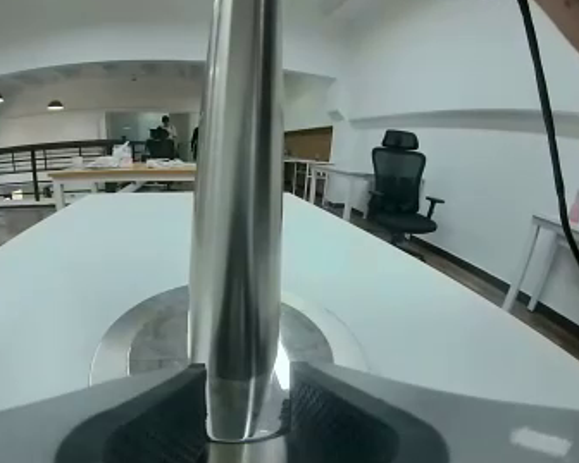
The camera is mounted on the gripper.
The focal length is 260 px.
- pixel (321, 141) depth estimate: 4.93 meters.
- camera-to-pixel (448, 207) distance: 2.59 meters.
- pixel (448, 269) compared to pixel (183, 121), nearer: Pixel (448, 269).
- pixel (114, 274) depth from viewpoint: 0.25 meters.
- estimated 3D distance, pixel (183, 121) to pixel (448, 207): 4.60 meters.
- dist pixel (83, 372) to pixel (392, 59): 3.92 meters.
